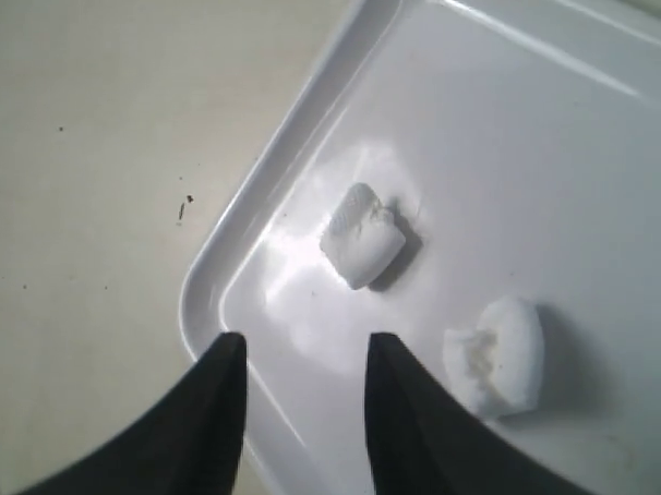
What's the distance between the gripper's fingertips and the tray near <494, 111>? A rough figure will do.
Answer:
11 cm
